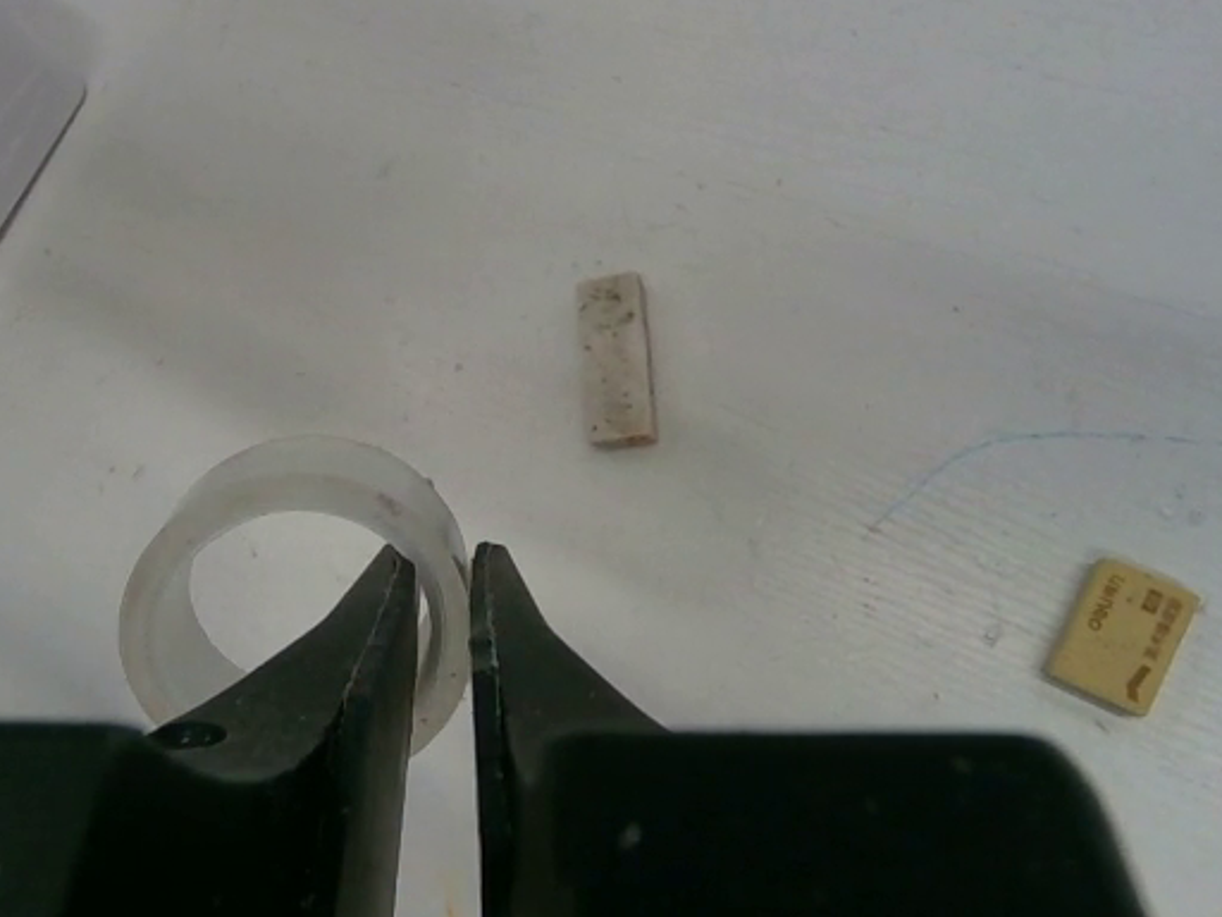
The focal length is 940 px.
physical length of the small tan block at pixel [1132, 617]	1.3 inches
